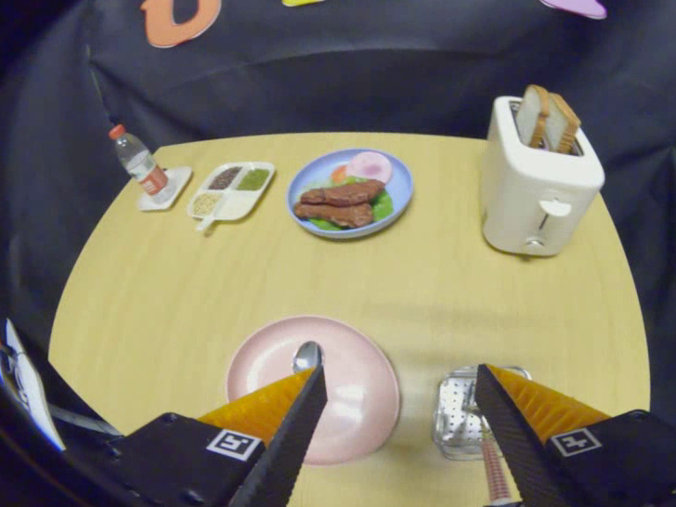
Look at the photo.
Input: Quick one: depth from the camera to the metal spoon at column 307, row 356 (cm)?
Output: 33.1 cm
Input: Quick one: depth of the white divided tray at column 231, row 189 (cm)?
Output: 53.4 cm
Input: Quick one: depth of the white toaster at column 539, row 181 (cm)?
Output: 25.2 cm
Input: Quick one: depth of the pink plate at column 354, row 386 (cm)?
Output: 30.4 cm
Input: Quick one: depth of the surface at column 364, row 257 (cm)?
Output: 42.0 cm
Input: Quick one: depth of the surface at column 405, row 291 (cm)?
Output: 37.4 cm
